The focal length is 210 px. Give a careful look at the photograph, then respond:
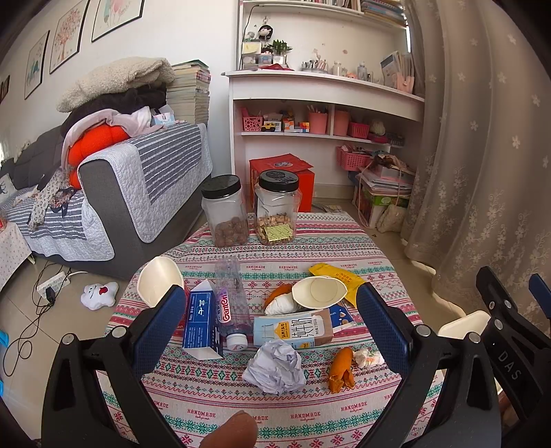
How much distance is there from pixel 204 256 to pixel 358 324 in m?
0.37

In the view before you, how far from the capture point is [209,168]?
44.18 inches

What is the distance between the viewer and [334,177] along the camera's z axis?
1.35 m

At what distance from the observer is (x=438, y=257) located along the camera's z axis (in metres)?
0.71

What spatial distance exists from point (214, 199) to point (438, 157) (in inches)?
32.10

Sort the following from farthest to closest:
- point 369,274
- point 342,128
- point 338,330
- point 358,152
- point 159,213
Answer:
point 358,152
point 342,128
point 159,213
point 369,274
point 338,330

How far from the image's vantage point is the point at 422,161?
0.74 m

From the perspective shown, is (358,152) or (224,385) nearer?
(224,385)

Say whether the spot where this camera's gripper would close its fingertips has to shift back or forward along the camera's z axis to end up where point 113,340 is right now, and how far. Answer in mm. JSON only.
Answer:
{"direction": "back", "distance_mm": 75}

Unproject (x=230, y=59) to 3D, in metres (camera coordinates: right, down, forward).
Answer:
(-0.231, -0.949, 0.899)

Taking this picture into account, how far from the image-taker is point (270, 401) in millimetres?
219

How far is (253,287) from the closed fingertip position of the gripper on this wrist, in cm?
29.3

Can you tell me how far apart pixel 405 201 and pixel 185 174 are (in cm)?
106.8

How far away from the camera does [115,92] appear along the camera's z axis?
500 mm

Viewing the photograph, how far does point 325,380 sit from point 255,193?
419mm

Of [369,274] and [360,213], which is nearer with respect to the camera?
[369,274]

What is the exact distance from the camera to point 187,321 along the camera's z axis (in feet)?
0.90

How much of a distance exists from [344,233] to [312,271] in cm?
20.1

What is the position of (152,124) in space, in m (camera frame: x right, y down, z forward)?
(-0.488, -0.424, 0.693)

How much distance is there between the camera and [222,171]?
1.29 m

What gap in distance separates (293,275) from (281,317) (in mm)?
148

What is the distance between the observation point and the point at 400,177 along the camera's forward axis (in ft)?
3.00

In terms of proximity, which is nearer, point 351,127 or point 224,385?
point 224,385

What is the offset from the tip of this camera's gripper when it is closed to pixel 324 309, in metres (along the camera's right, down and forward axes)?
(0.082, 0.089, 0.170)

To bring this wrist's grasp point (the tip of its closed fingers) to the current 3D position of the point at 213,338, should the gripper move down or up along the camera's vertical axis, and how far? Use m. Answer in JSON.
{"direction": "down", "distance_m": 0.123}

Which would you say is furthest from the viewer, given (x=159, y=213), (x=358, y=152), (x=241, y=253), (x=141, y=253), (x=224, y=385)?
(x=358, y=152)

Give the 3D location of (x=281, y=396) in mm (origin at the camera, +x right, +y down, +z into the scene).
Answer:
(14, 236, 227)
